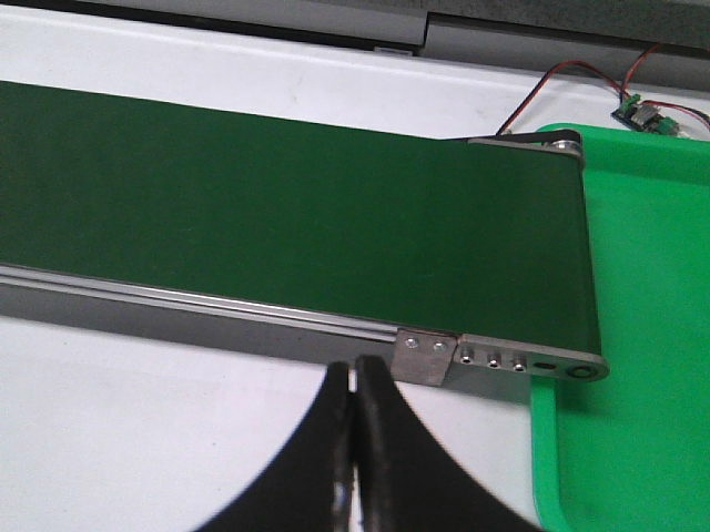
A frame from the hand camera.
Prompt: please estimate depth for point <541, 422>
Response: 12.1 in

Prompt: distance from camera to point <443, 495>?
Response: 2.6 in

Prompt: What's the distance to point <264, 202> from the camera position?
Response: 13.5 in

Prompt: How far into the scene is point <33, 252>, counting from the camera?
Response: 12.3 in

Prompt: In terms of distance from the camera, does point <630, 254> exceed point <213, 313>? (yes/no)
Response: yes

